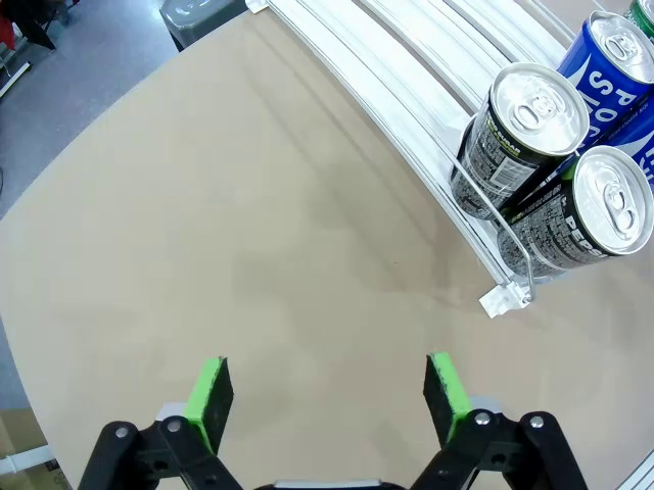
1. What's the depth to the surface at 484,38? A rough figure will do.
about 0.28 metres
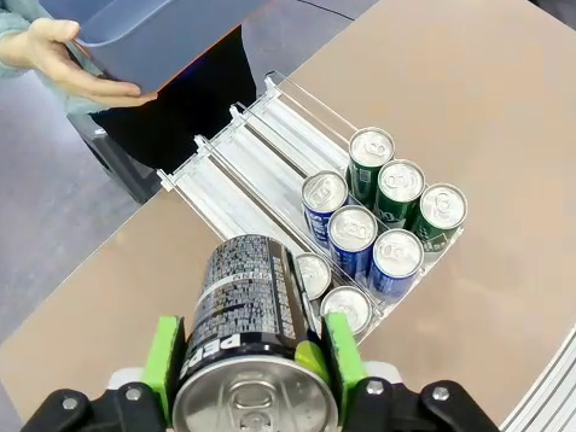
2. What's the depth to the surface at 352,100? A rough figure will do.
about 0.67 metres
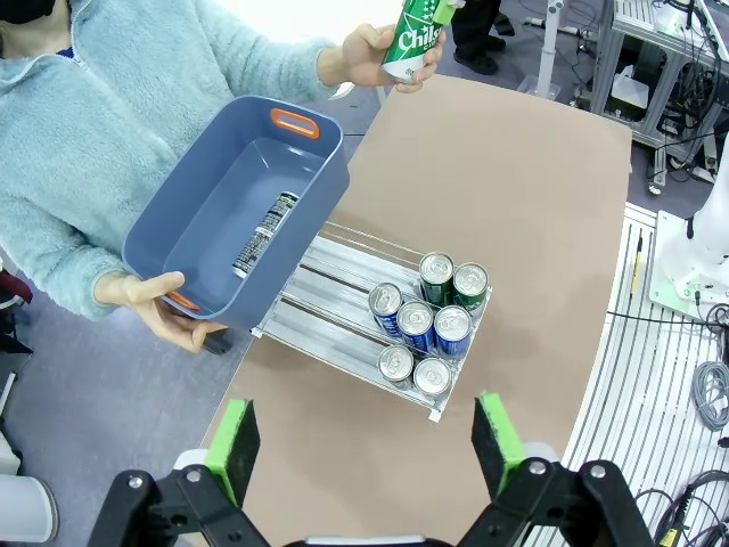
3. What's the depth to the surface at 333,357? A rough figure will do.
about 0.71 metres
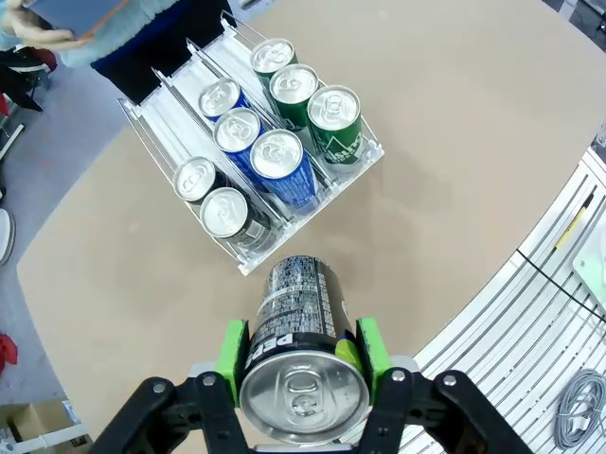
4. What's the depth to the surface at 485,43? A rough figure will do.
about 0.46 metres
